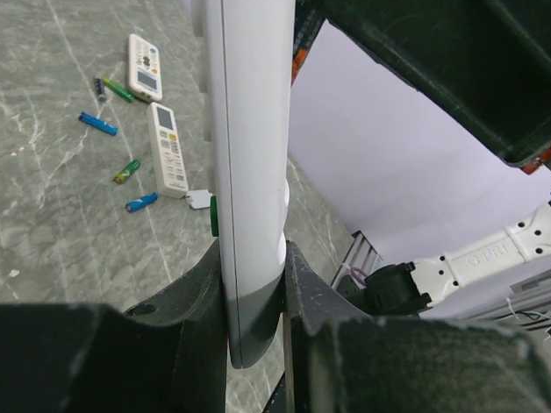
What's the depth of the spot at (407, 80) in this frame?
9.0 centimetres

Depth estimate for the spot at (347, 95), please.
73.0 centimetres

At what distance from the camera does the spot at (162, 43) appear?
63.0 centimetres

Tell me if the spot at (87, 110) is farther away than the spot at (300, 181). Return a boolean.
False

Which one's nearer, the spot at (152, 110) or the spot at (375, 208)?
The spot at (152, 110)

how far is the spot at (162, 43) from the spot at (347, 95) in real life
38.1 centimetres

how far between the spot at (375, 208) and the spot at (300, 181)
19.2 centimetres

